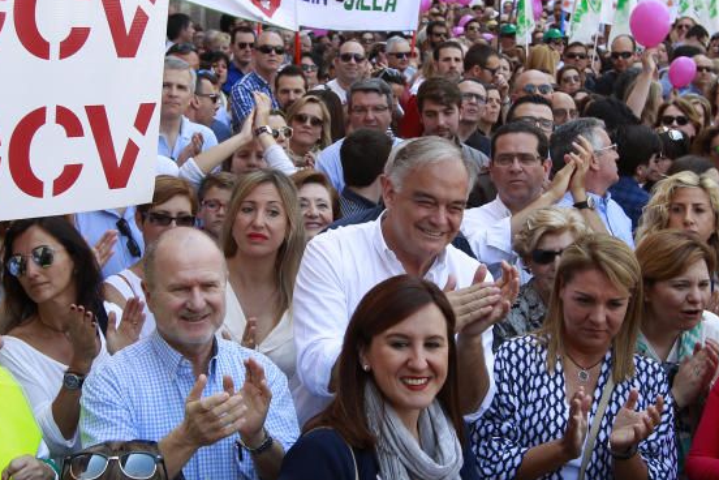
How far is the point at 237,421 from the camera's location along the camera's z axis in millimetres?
2975

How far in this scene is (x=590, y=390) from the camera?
3.62m

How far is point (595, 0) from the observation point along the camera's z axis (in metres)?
13.8

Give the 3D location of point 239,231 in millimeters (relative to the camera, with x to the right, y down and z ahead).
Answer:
(-449, -31, 4396)

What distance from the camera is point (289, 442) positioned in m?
3.37

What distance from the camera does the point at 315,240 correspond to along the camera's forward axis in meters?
3.87

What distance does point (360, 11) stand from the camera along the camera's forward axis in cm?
1040

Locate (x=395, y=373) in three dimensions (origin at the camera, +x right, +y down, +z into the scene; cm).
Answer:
(9, 33, 291)

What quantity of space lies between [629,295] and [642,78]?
5584 millimetres

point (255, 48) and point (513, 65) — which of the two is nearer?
point (255, 48)

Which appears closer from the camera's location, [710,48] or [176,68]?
[176,68]

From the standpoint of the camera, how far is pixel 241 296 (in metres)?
4.41

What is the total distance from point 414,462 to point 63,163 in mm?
1260

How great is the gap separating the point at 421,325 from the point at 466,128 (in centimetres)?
481

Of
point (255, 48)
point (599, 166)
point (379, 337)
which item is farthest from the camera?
point (255, 48)

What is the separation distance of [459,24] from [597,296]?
18.8m

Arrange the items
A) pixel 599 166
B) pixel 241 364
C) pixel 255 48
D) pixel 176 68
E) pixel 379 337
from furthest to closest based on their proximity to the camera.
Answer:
pixel 255 48
pixel 176 68
pixel 599 166
pixel 241 364
pixel 379 337

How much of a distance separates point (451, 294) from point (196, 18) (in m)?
12.7

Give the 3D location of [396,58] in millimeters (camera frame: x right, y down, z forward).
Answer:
(415, -2037, 13279)

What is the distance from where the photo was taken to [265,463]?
323cm

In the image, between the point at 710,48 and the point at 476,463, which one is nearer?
the point at 476,463

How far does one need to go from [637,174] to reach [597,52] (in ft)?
30.7

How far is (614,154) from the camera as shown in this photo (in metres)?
5.83
